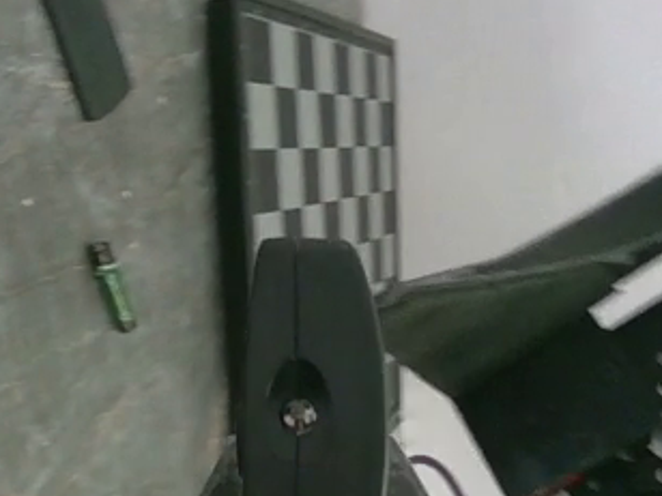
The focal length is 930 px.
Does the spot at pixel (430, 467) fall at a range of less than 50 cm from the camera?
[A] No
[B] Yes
A
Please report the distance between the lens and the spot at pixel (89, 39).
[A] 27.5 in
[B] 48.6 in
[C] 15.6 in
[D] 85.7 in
C
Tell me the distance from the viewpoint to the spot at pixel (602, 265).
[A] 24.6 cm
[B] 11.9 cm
A
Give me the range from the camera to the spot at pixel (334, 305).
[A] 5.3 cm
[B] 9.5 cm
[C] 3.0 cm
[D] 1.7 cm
B
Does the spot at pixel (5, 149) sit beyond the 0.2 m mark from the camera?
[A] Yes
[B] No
A
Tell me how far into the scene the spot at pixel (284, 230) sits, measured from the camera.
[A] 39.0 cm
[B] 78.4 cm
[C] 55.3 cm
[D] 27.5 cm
C
